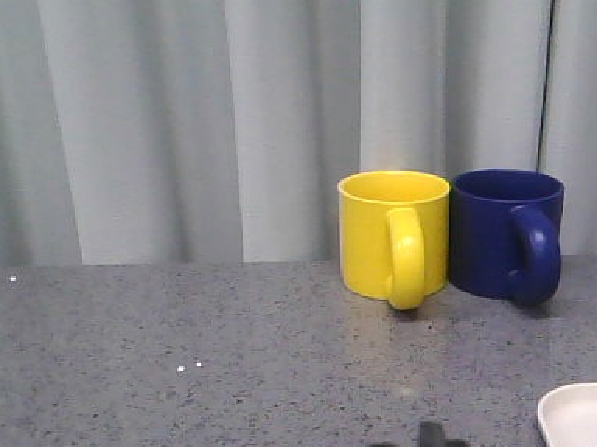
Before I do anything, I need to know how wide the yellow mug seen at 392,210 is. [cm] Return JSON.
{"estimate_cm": 8.5}

